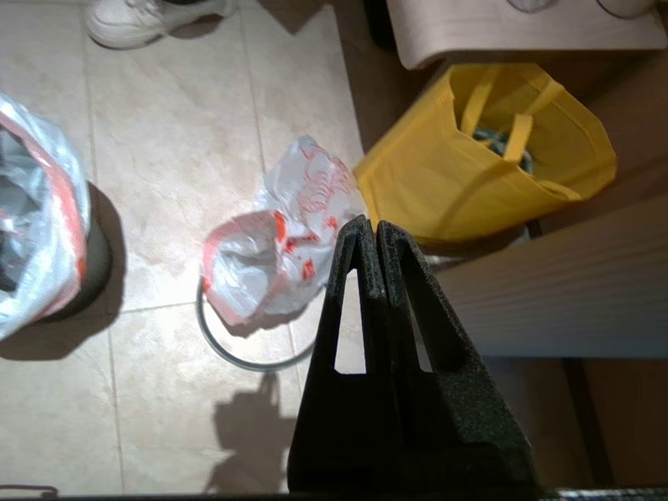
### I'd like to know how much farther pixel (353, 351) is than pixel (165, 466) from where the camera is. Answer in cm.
11.5

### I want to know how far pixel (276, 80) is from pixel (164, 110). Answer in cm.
23.2

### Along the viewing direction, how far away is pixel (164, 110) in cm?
86.2

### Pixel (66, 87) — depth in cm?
82.5

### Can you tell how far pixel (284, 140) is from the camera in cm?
91.1

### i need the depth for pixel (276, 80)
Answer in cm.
93.0

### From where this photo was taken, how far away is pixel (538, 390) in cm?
93.4

